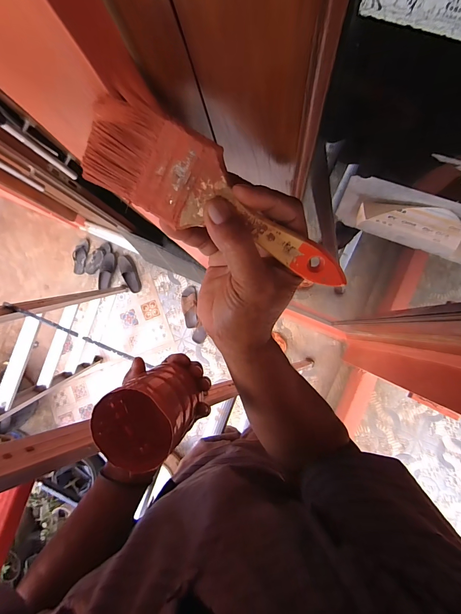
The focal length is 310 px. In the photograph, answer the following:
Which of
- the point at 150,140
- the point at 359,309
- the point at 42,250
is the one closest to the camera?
the point at 150,140

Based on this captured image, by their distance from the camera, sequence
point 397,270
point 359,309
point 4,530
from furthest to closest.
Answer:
1. point 359,309
2. point 397,270
3. point 4,530

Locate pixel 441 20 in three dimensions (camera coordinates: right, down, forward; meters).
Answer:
(0.076, -0.102, 0.111)

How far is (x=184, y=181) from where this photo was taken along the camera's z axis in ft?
0.702

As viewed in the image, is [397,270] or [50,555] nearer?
[50,555]

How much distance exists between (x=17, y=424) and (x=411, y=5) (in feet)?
8.125

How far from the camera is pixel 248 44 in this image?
0.141m

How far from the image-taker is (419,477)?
5.669 feet

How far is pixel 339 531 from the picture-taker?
0.261 meters

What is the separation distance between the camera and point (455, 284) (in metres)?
1.758

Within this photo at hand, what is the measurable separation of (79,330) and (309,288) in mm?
1298

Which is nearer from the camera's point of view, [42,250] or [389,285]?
[389,285]

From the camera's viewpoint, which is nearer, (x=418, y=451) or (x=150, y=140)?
(x=150, y=140)

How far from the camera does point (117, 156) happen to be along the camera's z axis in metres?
0.207

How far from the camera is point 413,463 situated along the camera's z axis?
175.1 cm

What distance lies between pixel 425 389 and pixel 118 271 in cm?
183.3

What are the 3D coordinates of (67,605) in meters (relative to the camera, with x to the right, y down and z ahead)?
(-0.129, 0.235, 0.245)

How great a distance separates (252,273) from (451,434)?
2071 millimetres

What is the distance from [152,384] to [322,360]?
5.614 feet

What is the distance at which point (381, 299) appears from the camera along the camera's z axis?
5.634 ft

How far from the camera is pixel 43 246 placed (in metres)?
2.193

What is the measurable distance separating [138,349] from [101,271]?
1.910 ft

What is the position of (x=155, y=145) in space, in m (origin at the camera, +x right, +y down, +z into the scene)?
(-0.049, -0.105, 0.203)
